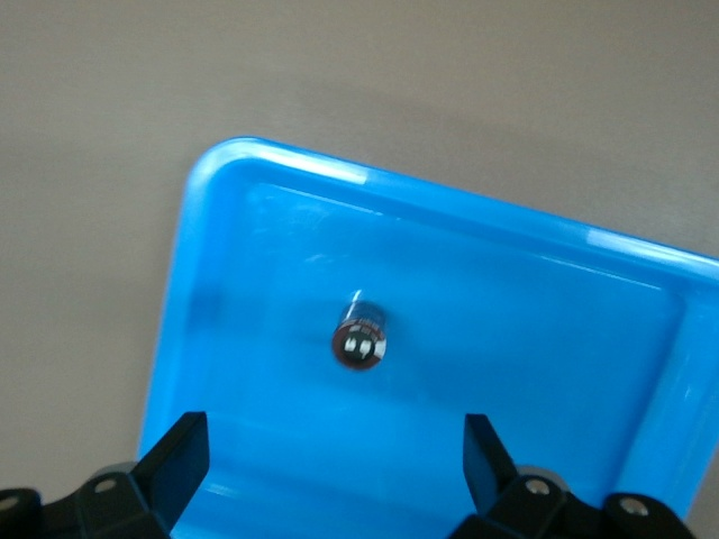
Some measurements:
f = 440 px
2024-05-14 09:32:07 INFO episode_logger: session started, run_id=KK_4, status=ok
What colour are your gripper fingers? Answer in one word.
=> Black
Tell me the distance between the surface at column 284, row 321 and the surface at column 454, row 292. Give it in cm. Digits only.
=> 11.2
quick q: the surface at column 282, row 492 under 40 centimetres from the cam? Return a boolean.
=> true
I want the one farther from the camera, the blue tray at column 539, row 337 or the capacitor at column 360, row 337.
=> blue tray
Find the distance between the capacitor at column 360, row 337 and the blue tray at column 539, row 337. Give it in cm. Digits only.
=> 12.2
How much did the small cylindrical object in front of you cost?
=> I can't tell its price from the photo.
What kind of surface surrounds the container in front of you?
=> It is a plain, smooth greyish-beige surface.
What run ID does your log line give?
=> The run ID is KK_4.
